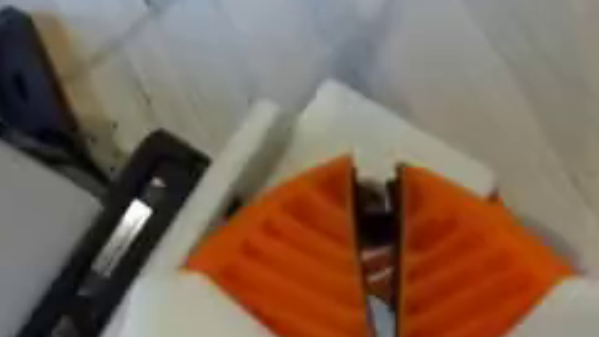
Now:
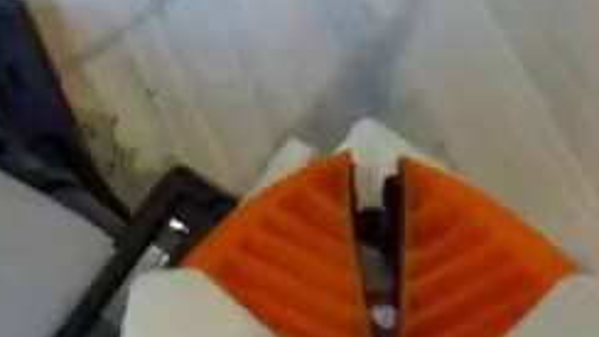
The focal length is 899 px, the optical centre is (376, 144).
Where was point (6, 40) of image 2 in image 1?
[12, 52]
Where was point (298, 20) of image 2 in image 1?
[286, 23]
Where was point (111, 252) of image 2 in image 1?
[98, 208]
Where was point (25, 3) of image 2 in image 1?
[30, 17]
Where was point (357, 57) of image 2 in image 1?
[342, 56]
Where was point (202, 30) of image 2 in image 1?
[196, 35]
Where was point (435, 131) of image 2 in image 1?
[418, 124]
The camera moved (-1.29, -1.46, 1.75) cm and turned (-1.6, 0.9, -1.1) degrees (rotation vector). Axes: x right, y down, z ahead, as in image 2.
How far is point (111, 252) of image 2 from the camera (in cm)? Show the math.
Match in image 1: (98, 208)
Lens distortion: small
Corrected for the turn = (98, 208) rotated by (1.6, -0.9, 1.1) degrees = (82, 178)
Disparity in y = 178 − 252 = -74 px
Pixels from centre = 178 − 144 = 34 px
Depth = (focal length × move down − pixels from centre × move ahead) / disparity = (899 × (-1.46) − 34 × 1.75) / (-74) = (-1312.54 − 59.5) / (-74) = -1372.04 / (-74) = 18.5 cm
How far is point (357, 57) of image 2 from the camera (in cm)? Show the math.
Match in image 1: (342, 56)
Lens distortion: small
Corrected for the turn = (342, 56) rotated by (1.6, -0.9, 1.1) degrees = (330, 30)
Disparity in x = 330 − 357 = -27 px
Pixels from centre = 330 − 376 = -46 px
Depth = (focal length × move right − pixels from centre × move ahead) / disparity = (899 × (-1.29) − (-46) × 1.75) / (-27) = (-1159.71 − (-80.5)) / (-27) = -1079.21 / (-27) = 40.0 cm
